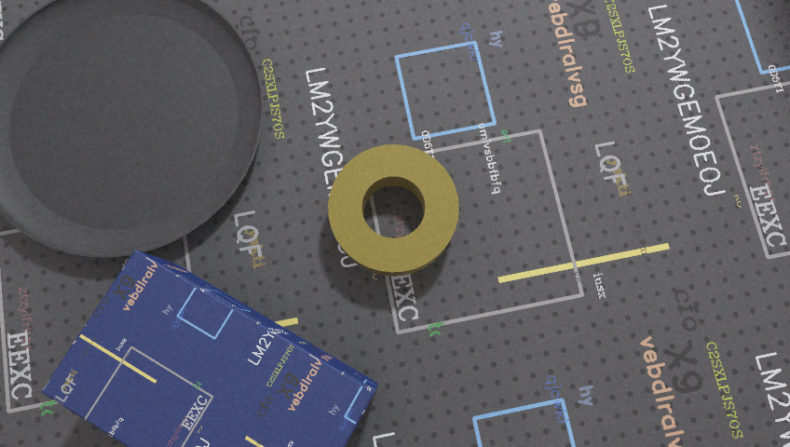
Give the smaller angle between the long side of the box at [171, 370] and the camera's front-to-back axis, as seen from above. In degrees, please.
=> 61
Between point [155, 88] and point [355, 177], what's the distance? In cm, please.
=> 12.6
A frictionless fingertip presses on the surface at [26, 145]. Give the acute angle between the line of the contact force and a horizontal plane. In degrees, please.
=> 90
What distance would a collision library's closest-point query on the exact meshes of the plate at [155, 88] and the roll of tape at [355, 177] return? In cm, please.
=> 4.6
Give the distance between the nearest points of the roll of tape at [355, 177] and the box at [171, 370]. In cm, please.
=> 4.7
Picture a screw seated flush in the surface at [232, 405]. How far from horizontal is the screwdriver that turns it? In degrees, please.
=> 90
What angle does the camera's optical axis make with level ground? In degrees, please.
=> 79
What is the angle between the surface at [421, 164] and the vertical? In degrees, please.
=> 90
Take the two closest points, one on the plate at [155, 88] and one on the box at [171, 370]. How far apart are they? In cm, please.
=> 0.8
